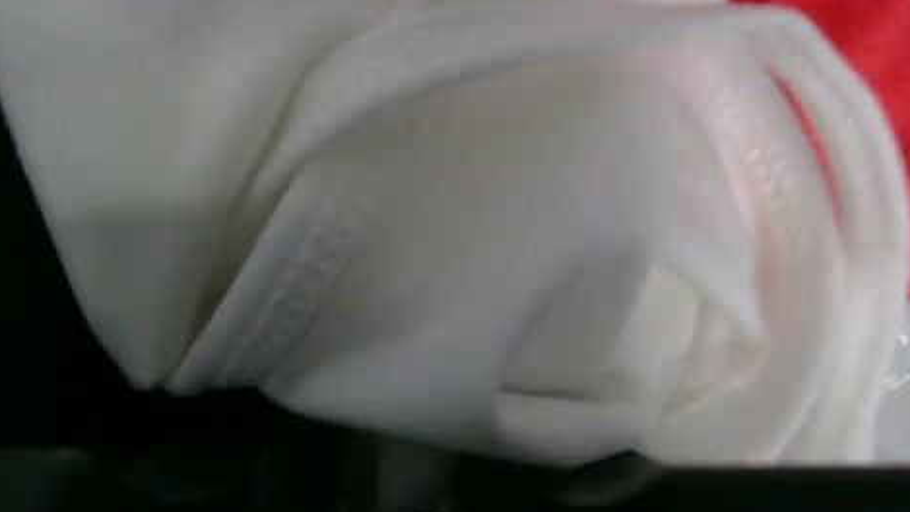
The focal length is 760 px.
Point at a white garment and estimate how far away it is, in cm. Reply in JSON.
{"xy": [408, 138], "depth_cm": 8.9}
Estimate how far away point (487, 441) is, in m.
0.087
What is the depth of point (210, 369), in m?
0.094
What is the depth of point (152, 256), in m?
0.096
